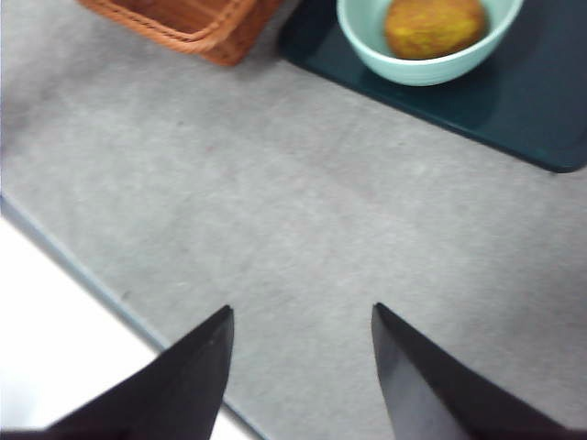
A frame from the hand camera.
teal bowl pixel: (417, 72)
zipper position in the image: zipper not visible
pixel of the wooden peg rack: not in frame
